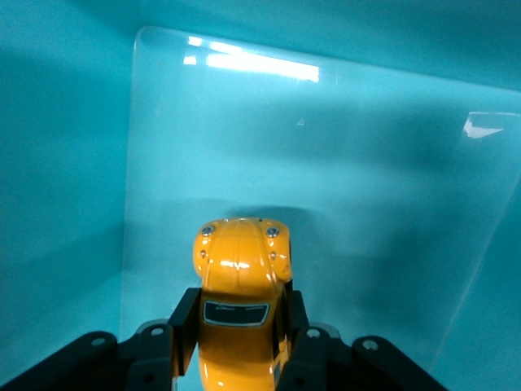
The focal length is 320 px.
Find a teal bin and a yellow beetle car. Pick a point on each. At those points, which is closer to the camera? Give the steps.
Teal bin: at (355, 122), depth: about 17.4 cm
Yellow beetle car: at (241, 254), depth: about 14.2 cm
Compare the depths: 14.2 < 17.4
Answer: yellow beetle car
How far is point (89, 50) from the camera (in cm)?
14.7
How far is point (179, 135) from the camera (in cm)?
19.0
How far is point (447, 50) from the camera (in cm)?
12.2
